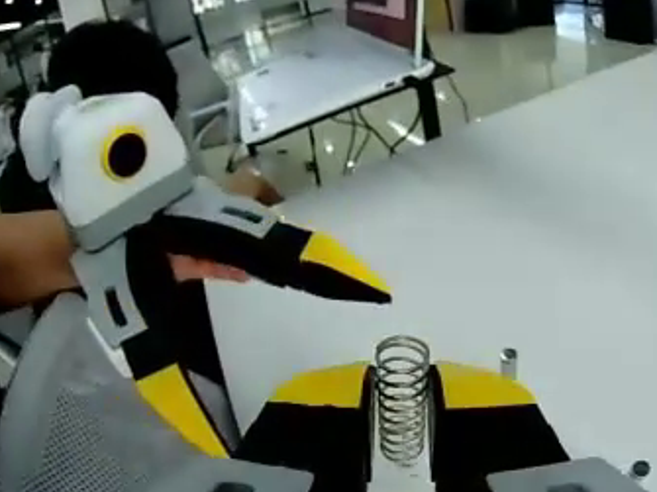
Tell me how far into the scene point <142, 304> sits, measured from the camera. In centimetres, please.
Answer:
approx. 17.9 centimetres
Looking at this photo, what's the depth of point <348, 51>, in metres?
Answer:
approx. 0.646 metres
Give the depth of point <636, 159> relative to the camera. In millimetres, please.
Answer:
approx. 460 millimetres
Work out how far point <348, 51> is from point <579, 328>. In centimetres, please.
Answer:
approx. 55.7 centimetres
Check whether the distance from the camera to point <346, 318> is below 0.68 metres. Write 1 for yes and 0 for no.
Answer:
1
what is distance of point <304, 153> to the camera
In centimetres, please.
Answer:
approx. 259.3 centimetres
